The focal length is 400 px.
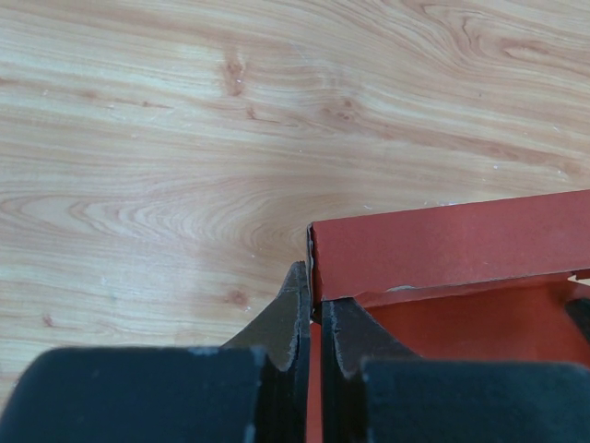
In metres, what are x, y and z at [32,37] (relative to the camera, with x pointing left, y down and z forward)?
(0.180, -0.127, 0.285)

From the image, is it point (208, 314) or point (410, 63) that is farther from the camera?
point (410, 63)

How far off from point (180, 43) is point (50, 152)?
12.0 centimetres

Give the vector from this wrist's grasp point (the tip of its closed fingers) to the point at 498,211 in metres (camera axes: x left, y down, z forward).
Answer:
(-0.050, -0.022, -0.039)

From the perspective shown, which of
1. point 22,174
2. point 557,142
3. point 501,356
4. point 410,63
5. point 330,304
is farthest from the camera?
point 557,142

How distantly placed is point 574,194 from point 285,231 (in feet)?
0.733

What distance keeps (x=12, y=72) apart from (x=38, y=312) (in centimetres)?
16.6

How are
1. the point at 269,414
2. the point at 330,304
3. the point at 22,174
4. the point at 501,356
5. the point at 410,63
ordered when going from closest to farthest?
1. the point at 269,414
2. the point at 330,304
3. the point at 501,356
4. the point at 22,174
5. the point at 410,63

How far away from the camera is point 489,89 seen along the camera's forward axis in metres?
0.343

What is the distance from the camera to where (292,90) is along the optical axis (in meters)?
0.315

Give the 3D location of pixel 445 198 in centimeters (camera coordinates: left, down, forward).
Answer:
(-13.1, -2.0, 33.8)

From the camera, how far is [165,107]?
299mm

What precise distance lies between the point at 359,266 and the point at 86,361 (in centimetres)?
8.2

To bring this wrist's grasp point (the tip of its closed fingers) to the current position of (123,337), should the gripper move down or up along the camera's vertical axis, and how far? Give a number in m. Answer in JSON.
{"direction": "down", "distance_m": 0.065}

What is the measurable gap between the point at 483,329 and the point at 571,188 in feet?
0.876

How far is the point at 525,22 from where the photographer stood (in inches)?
13.72

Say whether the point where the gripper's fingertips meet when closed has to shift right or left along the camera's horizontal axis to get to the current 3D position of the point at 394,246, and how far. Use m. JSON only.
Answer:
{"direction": "right", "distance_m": 0.019}

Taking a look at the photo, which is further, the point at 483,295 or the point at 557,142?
the point at 557,142

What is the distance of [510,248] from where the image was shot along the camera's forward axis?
4.16 inches

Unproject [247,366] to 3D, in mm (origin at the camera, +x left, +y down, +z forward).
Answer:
(4, 12, 33)

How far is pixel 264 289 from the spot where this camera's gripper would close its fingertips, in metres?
0.170

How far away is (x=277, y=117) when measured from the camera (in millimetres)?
313

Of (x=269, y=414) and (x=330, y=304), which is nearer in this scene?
(x=269, y=414)

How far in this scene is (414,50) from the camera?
33.1cm

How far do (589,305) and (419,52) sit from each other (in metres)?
0.252

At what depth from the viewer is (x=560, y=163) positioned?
0.357 meters

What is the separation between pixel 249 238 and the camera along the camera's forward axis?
0.310m
